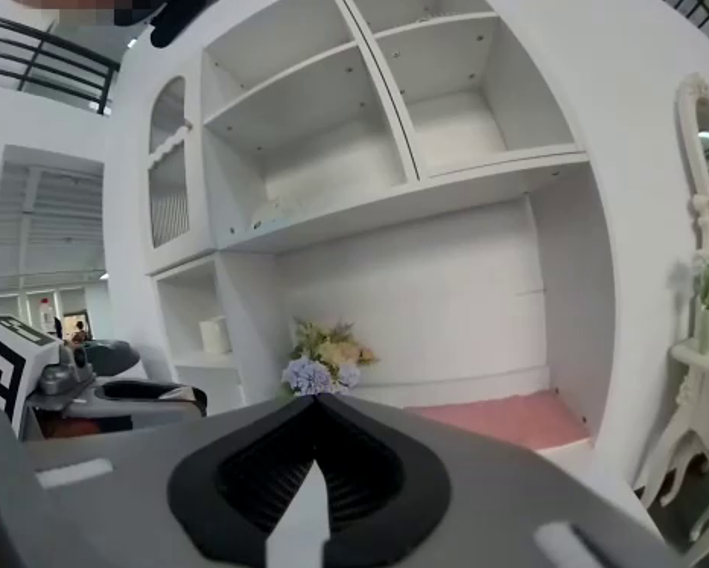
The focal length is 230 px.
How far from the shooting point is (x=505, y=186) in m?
0.406

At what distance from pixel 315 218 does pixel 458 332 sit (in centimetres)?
46.5

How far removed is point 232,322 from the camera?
452mm

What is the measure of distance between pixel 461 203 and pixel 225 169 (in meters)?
0.584

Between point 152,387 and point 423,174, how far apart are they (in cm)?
43.9

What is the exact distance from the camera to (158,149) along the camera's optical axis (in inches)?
18.37

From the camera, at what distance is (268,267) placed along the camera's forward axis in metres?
0.624

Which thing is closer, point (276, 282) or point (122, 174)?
point (276, 282)

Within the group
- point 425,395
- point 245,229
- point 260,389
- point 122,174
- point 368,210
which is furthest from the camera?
point 122,174

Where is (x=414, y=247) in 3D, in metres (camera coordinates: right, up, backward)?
(0.159, 0.096, -0.603)

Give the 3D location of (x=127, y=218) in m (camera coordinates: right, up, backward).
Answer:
(-1.309, 0.396, -0.931)

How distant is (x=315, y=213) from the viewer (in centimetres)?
39.1

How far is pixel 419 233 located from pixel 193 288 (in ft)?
2.346

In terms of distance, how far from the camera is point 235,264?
1.625 ft

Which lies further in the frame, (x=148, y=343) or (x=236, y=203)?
(x=148, y=343)

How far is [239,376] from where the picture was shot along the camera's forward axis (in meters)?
0.446

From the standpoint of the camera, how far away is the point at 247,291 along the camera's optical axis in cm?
51.8

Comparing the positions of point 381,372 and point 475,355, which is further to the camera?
point 381,372

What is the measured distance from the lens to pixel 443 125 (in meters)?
0.552

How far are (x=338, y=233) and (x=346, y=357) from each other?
0.315 metres

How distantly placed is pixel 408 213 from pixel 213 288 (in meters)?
0.682

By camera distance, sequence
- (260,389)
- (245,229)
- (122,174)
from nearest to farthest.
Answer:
(260,389) < (245,229) < (122,174)

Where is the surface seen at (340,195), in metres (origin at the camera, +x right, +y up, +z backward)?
(-0.037, 0.251, -0.630)
